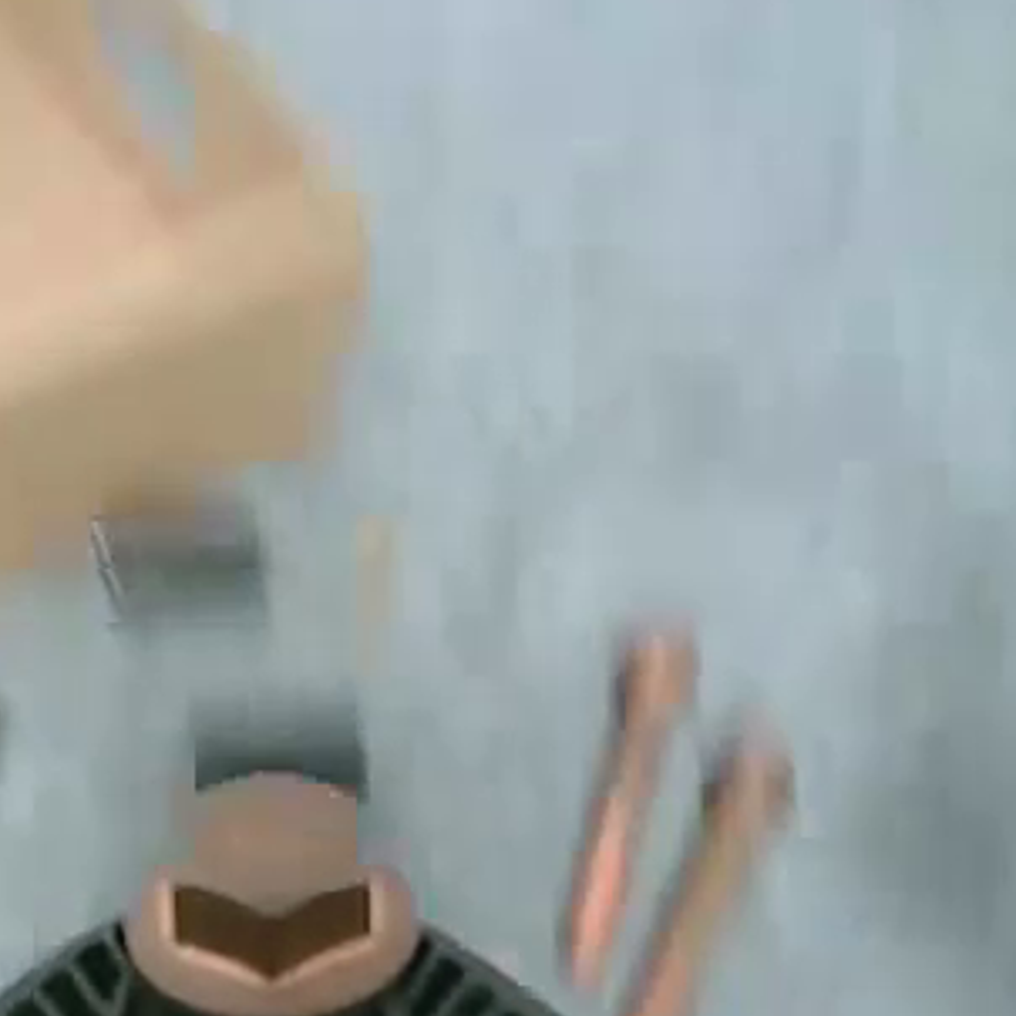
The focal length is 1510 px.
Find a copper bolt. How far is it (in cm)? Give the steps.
Position in the image: (661, 667)
Edges: (580, 983), (667, 633)
Size in pixels = sqrt((667 - 580)**2 + (983 - 633)**2) = 361 px
Physical size ~ 8.1 cm
Depth = focal length * physical size / size in pixels = 1510 * 8.1 / 361 = 33.9 cm
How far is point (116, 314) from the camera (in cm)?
28.9
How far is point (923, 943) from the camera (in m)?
0.319
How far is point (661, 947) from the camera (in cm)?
30.9
